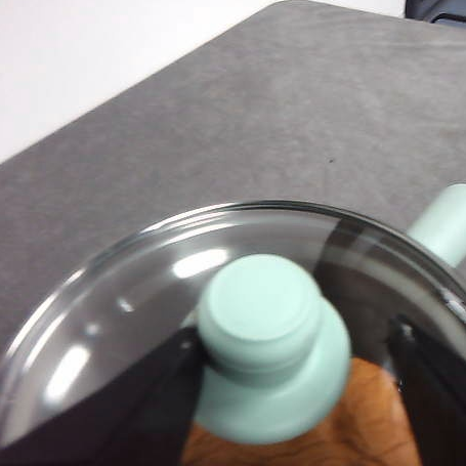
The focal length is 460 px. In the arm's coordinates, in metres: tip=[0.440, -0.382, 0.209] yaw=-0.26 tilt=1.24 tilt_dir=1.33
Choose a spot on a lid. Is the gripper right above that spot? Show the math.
Lid: at (170, 271)
Going straight down, the gripper lands at: (303, 332)
Gap right in the image ≈ -0.052 m
Gap up in the image ≈ 0.048 m
Image right, in the arm's axes = (cos(yaw), sin(yaw)) = (cos(-0.26), sin(-0.26)) = (0.966, -0.257)
Image up, in the arm's axes = (-sin(yaw), cos(yaw)) = (0.257, 0.966)
Move = gap right × image right + gap up × image up = -0.052 × (0.966, -0.257) + 0.048 × (0.257, 0.966) = (-0.038, 0.060) m
New position = tip + move = (0.440, -0.382) + (-0.038, 0.060) = (0.402, -0.322) m
Distance to move = √((-0.038)² + 0.060²) = 0.071 m
Lined up (within 0.02 m)? 0.071 ≥ 0.02, so no
